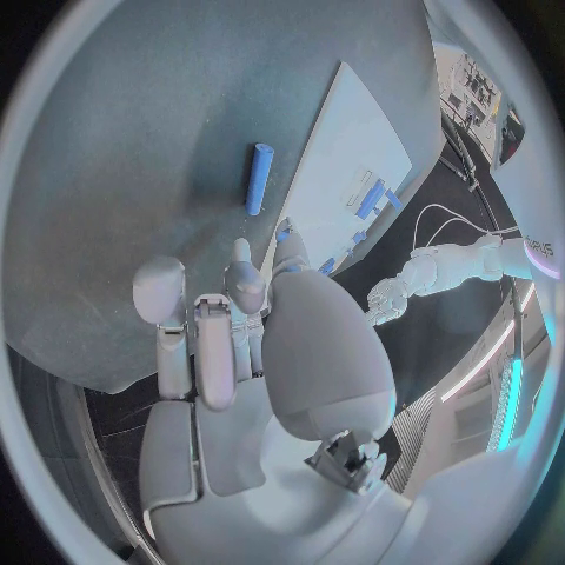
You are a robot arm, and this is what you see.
Prompt: distance the surface at [291, 151] and the surface at [221, 115]
(Unit: mm)
Response: Just about 69mm.

Prompt: How far away does the surface at [360, 135] sit from the point where this was shot (mm)?
Response: I'd estimate 140mm.

Prompt: what is distance of the surface at [291, 151] to the camera
(Unit: mm)
Response: Roughly 126mm from the viewpoint.

Prompt: what is distance between the surface at [366, 148] and the surface at [311, 214]
(Unit: mm)
Response: That's roughly 108mm.

Prompt: Compare the depth of the surface at [311, 214] and the surface at [230, 246]. Which is farther?
Response: The surface at [311, 214], it's more distant.

